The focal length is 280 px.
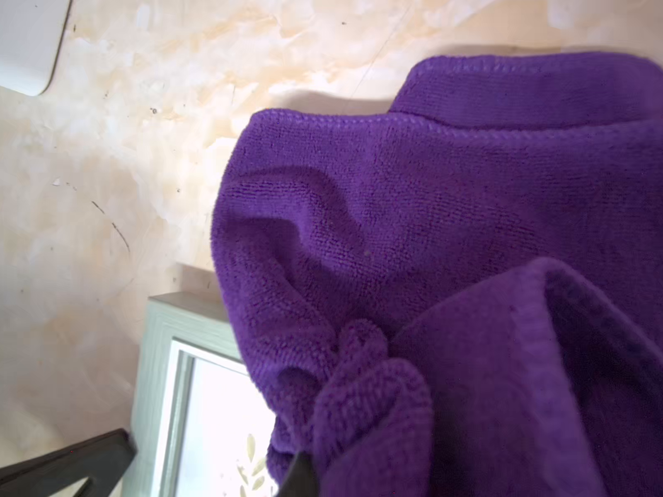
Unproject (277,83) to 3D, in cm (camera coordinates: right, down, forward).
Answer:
(-2.8, -8.2, 14.9)

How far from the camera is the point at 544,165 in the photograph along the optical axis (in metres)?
0.093

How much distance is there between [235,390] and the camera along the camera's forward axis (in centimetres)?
15.0

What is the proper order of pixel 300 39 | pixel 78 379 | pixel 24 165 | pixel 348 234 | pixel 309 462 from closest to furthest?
1. pixel 309 462
2. pixel 348 234
3. pixel 300 39
4. pixel 78 379
5. pixel 24 165

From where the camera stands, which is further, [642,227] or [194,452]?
[194,452]

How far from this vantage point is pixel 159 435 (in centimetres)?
15.5

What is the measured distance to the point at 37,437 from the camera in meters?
0.212

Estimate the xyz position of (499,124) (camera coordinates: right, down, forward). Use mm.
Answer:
(64, -44, 101)

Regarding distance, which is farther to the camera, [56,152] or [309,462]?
[56,152]

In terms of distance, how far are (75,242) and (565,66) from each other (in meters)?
0.289

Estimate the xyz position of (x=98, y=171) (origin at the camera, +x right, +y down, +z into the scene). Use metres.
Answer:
(-0.155, -0.048, 0.197)

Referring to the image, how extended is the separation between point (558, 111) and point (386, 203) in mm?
69

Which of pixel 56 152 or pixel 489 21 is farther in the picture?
pixel 56 152

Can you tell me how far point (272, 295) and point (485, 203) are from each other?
0.080 m

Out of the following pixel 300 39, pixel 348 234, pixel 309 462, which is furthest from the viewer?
pixel 300 39

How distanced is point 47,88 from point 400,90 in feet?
0.869

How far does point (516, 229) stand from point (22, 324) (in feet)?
1.061

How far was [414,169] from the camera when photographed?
104mm

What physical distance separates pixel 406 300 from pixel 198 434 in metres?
0.138

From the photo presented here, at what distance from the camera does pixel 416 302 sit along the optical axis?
9.7cm

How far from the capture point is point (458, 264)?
96 mm

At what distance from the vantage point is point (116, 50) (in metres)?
0.194

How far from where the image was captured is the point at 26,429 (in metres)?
0.217
